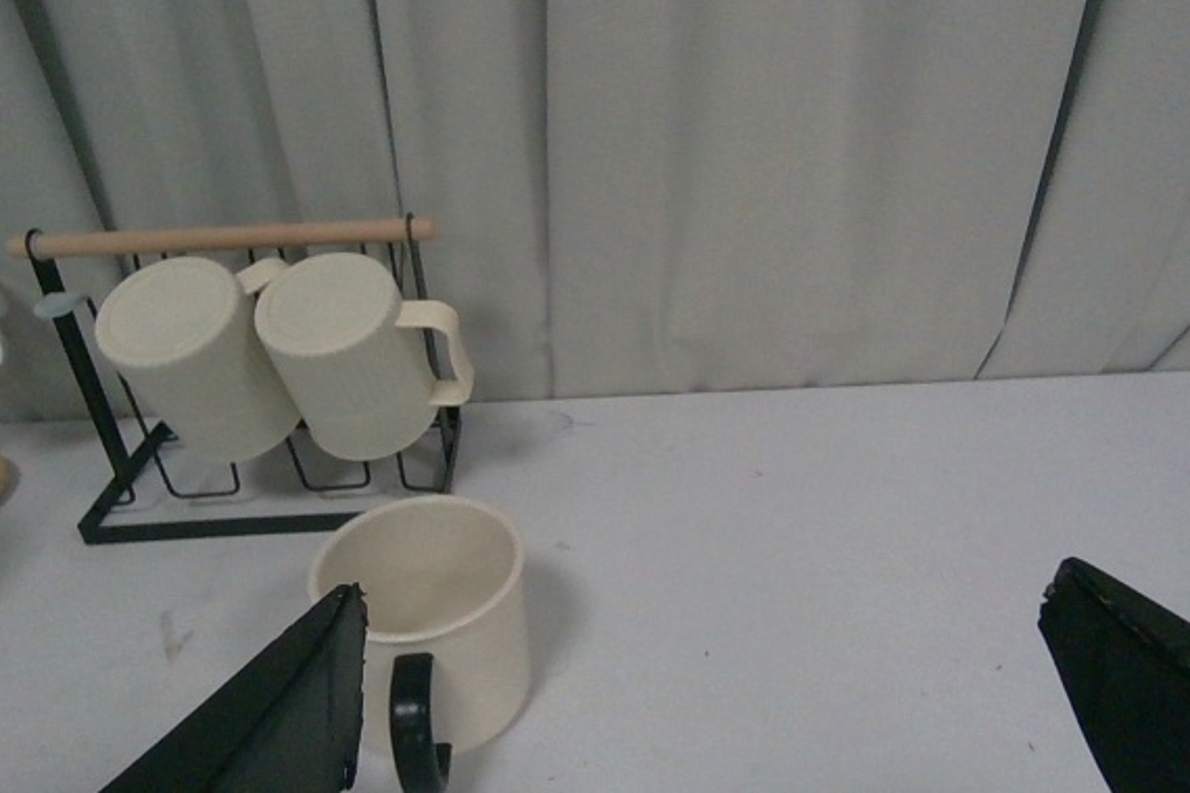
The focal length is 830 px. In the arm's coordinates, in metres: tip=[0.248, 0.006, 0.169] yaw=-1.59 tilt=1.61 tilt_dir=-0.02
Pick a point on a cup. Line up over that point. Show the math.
Cup: pixel (433, 560)
Going straight down, the gripper lands: below the image
Offset right in the image ≈ -0.103 m
Offset up in the image ≈ 0.261 m
Image right, in the arm's axes = (cos(yaw), sin(yaw)) = (cos(-1.59), sin(-1.59)) = (-0.019, -1.000)
Image up, in the arm's axes = (-sin(yaw), cos(yaw)) = (1.000, -0.019)
Move = offset right × image right + offset up × image up = -0.103 × (-0.019, -1.000) + 0.261 × (1.000, -0.019) = (0.263, 0.098) m
Target = tip + move = (0.248, 0.006) + (0.263, 0.098) = (0.511, 0.104) m
Distance to move = √(0.263² + 0.098²) = 0.281 m
Lined up to begin with (within 0.02 m)? 0.281 ≥ 0.02, so no
